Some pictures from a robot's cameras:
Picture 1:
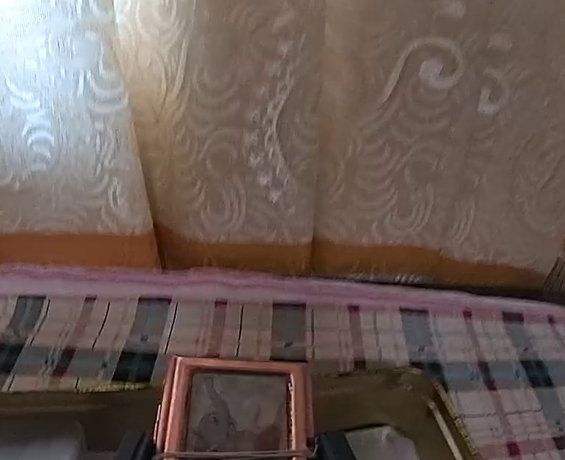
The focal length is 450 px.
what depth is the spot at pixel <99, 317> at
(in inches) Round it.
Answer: 10 inches.
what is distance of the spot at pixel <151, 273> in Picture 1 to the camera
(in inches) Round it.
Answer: 12 inches.
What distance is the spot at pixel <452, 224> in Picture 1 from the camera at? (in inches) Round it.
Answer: 12 inches.
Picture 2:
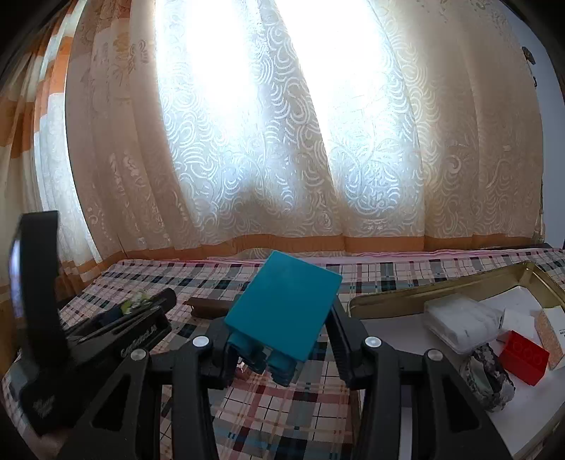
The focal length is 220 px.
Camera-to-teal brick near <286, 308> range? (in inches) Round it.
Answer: 3 inches.
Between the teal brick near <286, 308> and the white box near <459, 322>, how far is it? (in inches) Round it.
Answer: 7 inches.
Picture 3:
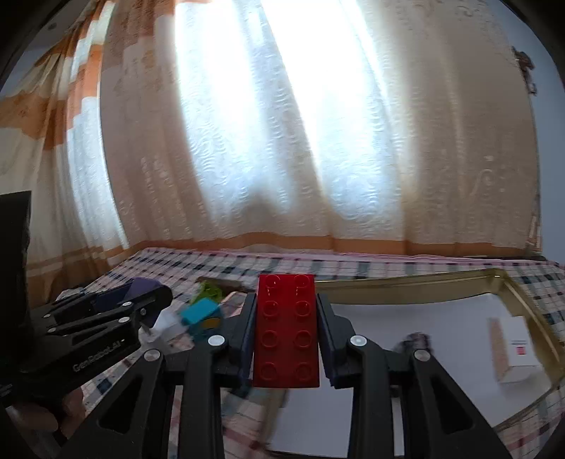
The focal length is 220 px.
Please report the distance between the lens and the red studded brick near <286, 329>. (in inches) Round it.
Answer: 4 inches.
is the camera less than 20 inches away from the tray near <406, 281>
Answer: Yes.
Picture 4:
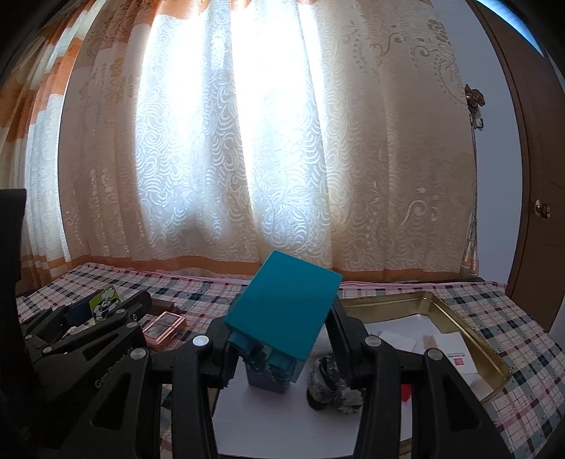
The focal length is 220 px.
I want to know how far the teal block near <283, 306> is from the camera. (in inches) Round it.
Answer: 3 inches.
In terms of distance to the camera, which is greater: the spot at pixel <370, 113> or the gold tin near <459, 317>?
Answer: The spot at pixel <370, 113>.
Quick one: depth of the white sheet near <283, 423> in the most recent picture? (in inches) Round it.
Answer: 6 inches.
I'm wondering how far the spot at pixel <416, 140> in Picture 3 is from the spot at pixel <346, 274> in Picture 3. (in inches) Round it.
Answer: 10 inches.
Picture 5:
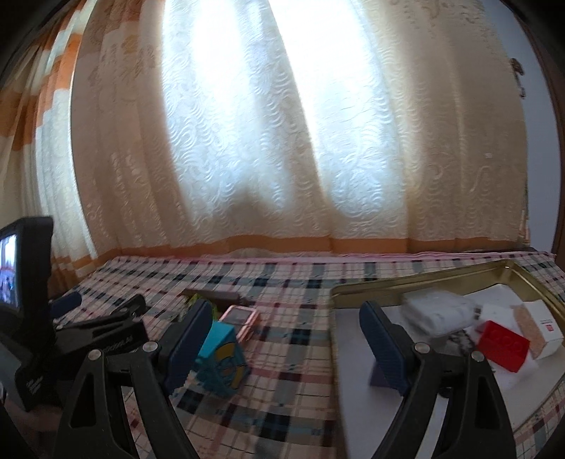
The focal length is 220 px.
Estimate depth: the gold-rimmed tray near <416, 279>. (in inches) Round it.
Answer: 8 inches.
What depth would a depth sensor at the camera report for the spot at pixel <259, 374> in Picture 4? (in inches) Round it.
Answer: 7 inches.
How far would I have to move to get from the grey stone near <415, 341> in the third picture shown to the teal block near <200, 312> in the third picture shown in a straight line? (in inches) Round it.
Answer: 8 inches.
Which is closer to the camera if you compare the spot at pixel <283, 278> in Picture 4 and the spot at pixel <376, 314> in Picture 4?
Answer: The spot at pixel <283, 278> in Picture 4.
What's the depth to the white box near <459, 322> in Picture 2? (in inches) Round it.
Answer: 5 inches.
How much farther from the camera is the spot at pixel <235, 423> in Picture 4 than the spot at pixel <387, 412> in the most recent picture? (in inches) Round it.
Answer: 1 inch.
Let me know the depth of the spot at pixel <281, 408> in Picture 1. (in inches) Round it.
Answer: 4 inches.
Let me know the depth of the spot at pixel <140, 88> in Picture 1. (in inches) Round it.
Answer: 10 inches.
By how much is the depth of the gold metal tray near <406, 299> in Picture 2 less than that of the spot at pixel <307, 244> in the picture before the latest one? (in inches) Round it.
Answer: 9 inches.
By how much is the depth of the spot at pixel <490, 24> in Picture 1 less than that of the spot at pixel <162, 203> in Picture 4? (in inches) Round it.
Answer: 8 inches.
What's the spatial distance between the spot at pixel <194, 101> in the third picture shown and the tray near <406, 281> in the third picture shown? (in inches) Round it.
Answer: 20 inches.
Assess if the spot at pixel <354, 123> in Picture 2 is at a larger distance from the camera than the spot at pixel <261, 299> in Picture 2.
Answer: Yes.
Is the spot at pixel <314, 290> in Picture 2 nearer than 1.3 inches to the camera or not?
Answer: No.
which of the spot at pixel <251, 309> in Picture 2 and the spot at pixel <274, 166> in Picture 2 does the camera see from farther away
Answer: The spot at pixel <274, 166> in Picture 2.
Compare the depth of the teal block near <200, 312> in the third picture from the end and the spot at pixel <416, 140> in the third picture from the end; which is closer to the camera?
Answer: The teal block near <200, 312> in the third picture from the end.
